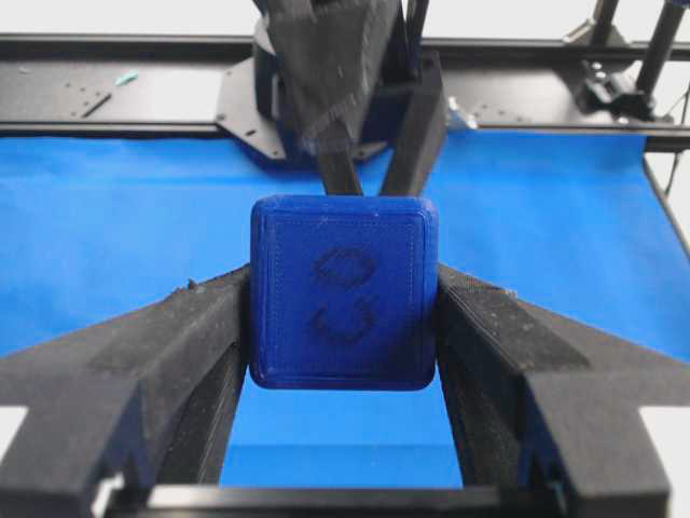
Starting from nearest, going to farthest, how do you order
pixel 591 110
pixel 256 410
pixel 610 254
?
pixel 256 410, pixel 610 254, pixel 591 110

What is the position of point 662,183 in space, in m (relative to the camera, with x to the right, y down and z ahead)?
(0.313, -0.067, 0.649)

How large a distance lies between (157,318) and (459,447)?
0.207 feet

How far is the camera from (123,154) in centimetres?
65.2

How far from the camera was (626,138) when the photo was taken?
65.2 cm

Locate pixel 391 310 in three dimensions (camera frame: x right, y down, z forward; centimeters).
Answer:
(1.2, 1.2, 14.2)

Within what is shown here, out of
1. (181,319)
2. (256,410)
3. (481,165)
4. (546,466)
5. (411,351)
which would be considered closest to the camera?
(546,466)

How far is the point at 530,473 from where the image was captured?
93 millimetres

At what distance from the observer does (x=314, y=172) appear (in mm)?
647

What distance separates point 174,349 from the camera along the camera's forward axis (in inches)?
4.09

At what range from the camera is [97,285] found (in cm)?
55.0

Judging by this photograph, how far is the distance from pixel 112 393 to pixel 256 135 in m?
0.569

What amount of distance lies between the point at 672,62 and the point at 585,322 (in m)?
0.448

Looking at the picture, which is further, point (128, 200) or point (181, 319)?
point (128, 200)

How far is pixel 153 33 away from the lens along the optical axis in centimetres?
79.8

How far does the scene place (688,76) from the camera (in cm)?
79.2

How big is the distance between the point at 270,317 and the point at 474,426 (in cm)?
4.6

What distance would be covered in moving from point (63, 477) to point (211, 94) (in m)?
0.700

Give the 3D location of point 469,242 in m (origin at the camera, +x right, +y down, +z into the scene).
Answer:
(0.117, -0.010, 0.590)

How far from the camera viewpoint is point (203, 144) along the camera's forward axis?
663 mm

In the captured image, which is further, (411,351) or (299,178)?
(299,178)

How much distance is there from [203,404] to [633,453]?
0.081 metres

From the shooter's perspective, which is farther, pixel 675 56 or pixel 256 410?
pixel 675 56
